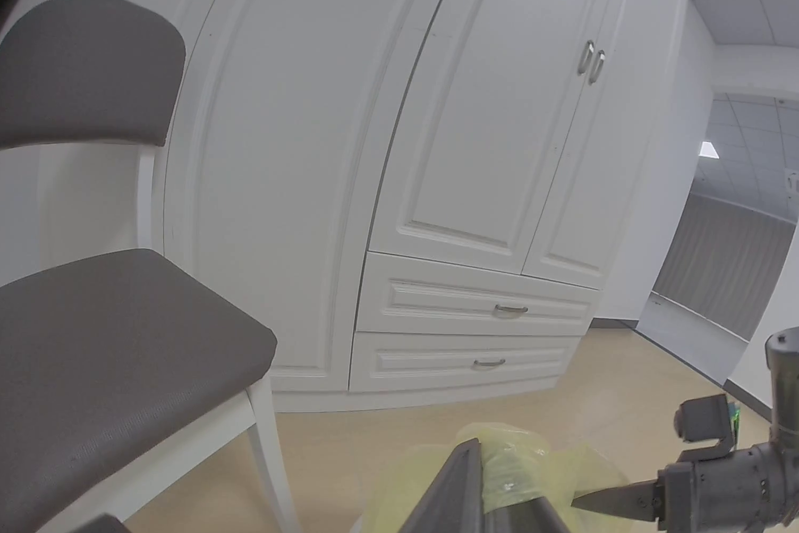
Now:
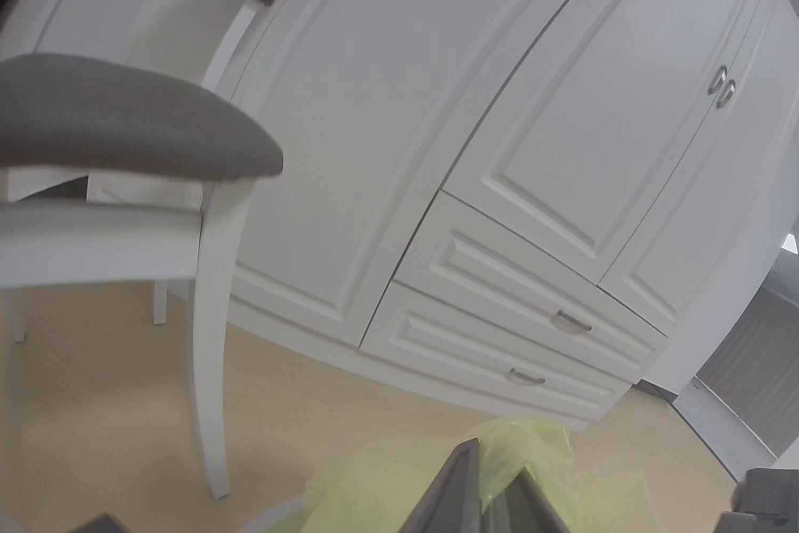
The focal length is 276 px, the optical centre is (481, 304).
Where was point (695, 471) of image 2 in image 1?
[668, 384]
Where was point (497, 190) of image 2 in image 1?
[413, 234]
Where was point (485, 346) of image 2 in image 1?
[447, 352]
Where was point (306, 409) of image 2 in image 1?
[328, 455]
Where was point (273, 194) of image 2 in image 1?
[234, 301]
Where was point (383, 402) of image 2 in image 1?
[383, 424]
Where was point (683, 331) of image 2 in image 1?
[624, 265]
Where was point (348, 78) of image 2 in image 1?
[258, 187]
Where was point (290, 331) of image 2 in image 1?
[288, 399]
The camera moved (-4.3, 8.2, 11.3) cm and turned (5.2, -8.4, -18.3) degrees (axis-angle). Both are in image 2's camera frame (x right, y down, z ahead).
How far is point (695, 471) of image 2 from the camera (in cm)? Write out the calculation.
Match in image 1: (668, 384)
Lens distortion: too large to triangulate
Depth by eye: about 110.3 cm
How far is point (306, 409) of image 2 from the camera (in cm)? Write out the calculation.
Match in image 1: (328, 455)
Lens distortion: too large to triangulate
Depth by eye: about 44.1 cm
